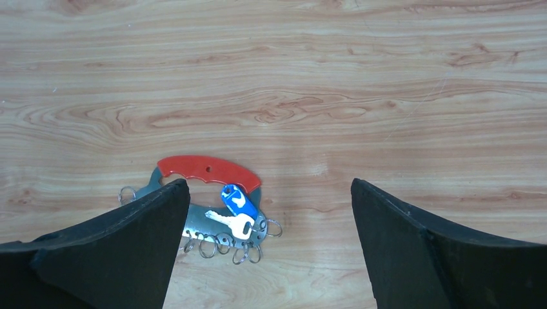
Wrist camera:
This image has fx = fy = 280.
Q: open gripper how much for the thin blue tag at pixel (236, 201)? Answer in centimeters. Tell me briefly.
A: The breadth of the thin blue tag at pixel (236, 201) is about 2.2 cm.
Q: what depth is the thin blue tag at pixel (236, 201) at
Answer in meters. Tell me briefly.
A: From the lens, the thin blue tag at pixel (236, 201) is about 0.292 m away.
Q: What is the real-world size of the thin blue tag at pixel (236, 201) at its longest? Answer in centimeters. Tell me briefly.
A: The estimated length of the thin blue tag at pixel (236, 201) is 3.9 cm.
